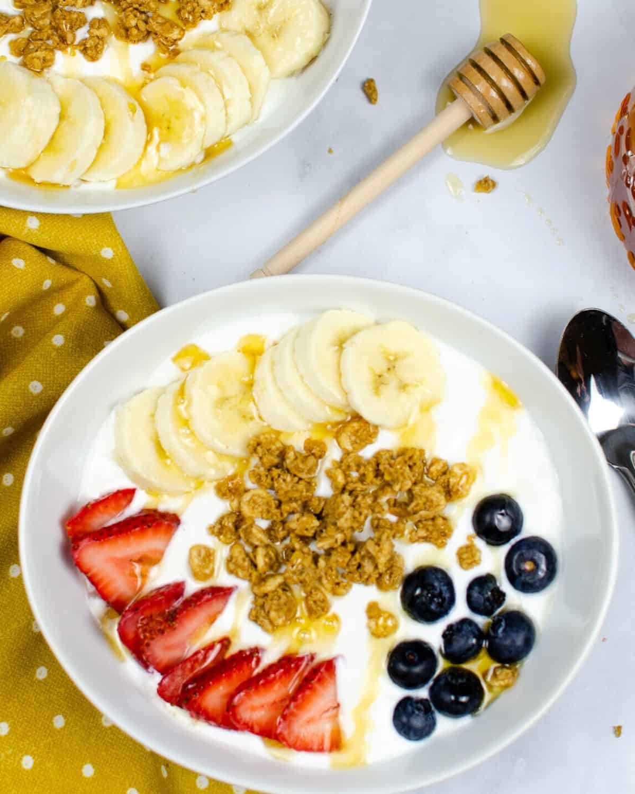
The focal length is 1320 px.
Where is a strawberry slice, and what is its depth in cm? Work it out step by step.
Location: (124, 554)
Edges: (91, 583), (171, 513)
Span in pixels = √((171 - 91)² + (583 - 513)²) = 106 px
True span ≈ 3.2 cm
Depth = focal length × true span / span in pixels = 1320 × 3.2 / 106 = 39.8 cm
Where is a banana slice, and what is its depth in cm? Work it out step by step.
Location: (71, 134)
Edges: (57, 184), (82, 82)
Span in pixels = √((82 - 57)² + (184 - 82)²) = 105 px
True span ≈ 3.3 cm
Depth = focal length × true span / span in pixels = 1320 × 3.3 / 105 = 41.5 cm
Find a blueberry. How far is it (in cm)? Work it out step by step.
Location: (531, 565)
Edges: (523, 592), (538, 538)
Span in pixels = √((538 - 523)² + (592 - 538)²) = 56 px
True span ≈ 1.7 cm
Depth = focal length × true span / span in pixels = 1320 × 1.7 / 56 = 40.1 cm
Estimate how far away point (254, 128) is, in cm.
42.9
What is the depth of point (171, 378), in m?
0.423
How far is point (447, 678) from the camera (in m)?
0.398
